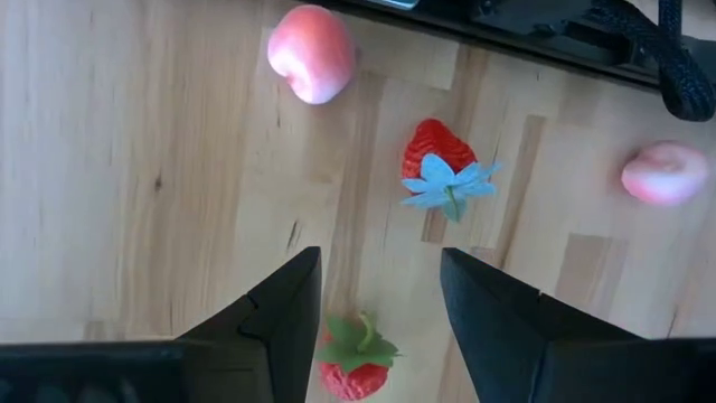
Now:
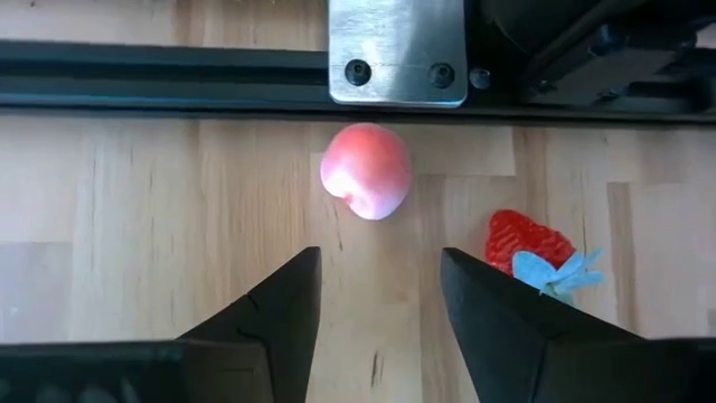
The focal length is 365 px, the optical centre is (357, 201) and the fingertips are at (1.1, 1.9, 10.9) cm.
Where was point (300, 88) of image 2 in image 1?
out of view
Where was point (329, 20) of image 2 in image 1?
out of view
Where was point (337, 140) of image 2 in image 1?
[288, 18]
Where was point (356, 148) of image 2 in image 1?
[305, 30]
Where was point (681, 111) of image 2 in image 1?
[603, 61]
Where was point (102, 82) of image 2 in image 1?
out of view
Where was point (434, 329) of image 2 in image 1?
[349, 210]
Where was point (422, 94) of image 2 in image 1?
out of view
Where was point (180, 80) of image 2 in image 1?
out of view
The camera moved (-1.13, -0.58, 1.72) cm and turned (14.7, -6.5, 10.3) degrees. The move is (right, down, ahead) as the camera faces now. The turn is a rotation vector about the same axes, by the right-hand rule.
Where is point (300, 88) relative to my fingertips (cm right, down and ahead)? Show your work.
Same point in image 1: out of view, so can't triangulate
Depth ≈ 13.3 cm
Right of the camera = (x - centre x) * depth / focal length = (300 - 357) * 13.3 / 365 = -2.1 cm
Down from the camera = (y - centre y) * depth / focal length = (88 - 201) * 13.3 / 365 = -4.1 cm
Offset = (right, down, depth) - fingertips = (-2.1, -4.1, 13.3) - (1.1, 1.9, 10.9) = (-3.2, -6.0, 2.4) cm
Is that point where the fingertips would close? no
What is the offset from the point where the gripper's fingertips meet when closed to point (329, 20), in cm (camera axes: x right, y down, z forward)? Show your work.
Same point in image 1: out of view, so can't triangulate
Depth ≈ 13.1 cm
Right of the camera = (x - centre x) * depth / focal length = (329 - 357) * 13.1 / 365 = -1.0 cm
Down from the camera = (y - centre y) * depth / focal length = (20 - 201) * 13.1 / 365 = -6.5 cm
Offset = (right, down, depth) - fingertips = (-1.0, -6.5, 13.1) - (1.1, 1.9, 10.9) = (-2.1, -8.4, 2.2) cm
Is that point where the fingertips would close? no
